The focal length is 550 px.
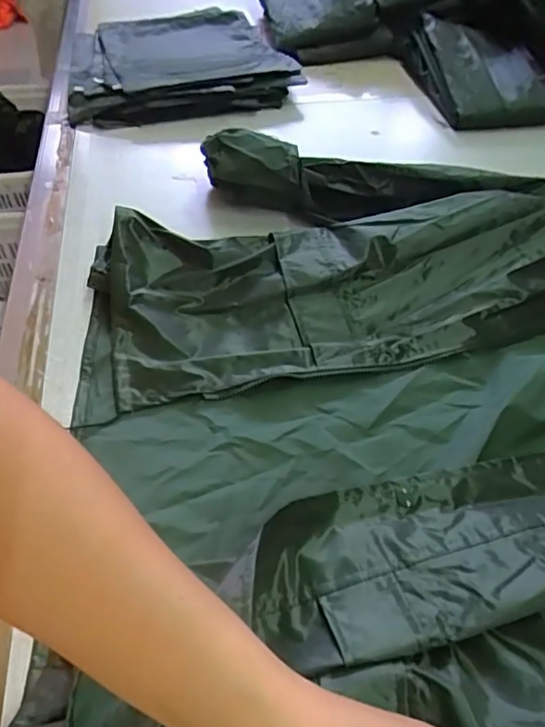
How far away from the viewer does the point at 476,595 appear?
36.9cm

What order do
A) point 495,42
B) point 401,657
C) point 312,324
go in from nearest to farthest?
point 401,657 < point 312,324 < point 495,42

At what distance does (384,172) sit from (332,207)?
75 mm

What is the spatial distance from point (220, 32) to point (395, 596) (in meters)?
1.057

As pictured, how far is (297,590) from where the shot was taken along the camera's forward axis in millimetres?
387

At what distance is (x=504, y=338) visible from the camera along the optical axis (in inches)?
22.19

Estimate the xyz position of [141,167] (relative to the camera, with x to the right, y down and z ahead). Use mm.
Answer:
(-188, -279, 785)

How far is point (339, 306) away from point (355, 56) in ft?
2.404

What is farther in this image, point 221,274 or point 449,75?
point 449,75

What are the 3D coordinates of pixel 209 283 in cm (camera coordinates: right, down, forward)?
(-6.7, -8.5, 58.5)

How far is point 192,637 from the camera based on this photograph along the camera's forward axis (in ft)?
0.695

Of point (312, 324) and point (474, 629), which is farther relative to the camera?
point (312, 324)

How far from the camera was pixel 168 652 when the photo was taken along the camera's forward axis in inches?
8.30

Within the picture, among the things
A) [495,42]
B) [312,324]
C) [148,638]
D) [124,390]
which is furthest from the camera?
[495,42]

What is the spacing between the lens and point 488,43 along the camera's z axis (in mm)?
1083

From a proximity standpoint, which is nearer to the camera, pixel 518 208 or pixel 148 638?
pixel 148 638

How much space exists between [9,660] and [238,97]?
80.6cm

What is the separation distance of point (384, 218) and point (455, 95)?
39.8 centimetres

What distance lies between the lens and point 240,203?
692mm

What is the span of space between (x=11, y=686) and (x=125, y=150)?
2.325 ft

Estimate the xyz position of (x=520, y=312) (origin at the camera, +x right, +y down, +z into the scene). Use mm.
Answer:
(255, -53, 571)

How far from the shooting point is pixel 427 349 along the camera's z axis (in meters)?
0.553

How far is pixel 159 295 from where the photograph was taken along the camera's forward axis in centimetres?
56.5
